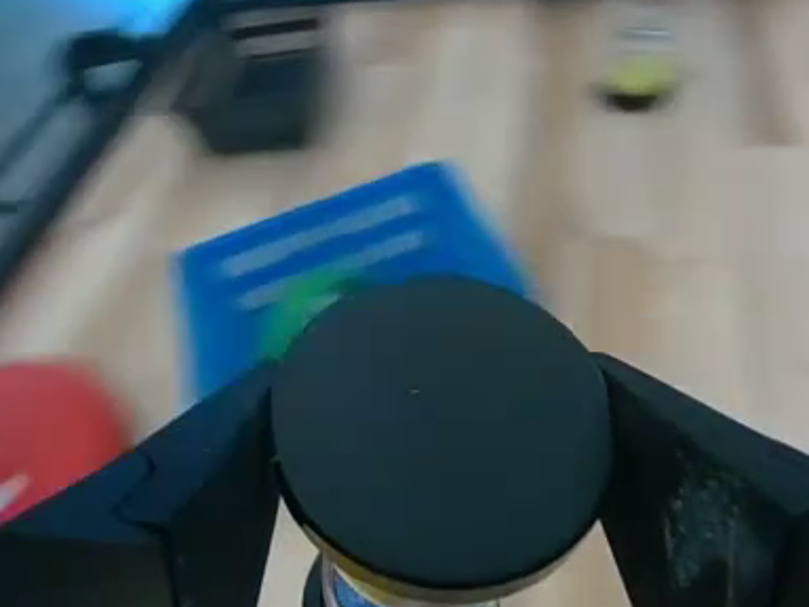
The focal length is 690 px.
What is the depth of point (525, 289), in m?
0.30
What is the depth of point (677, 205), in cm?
39.1
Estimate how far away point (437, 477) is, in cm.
8.3
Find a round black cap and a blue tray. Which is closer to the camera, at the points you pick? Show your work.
Round black cap: at (443, 407), depth: about 8.9 cm
Blue tray: at (392, 230), depth: about 38.0 cm
Compare the depths: 8.9 < 38.0
Answer: round black cap
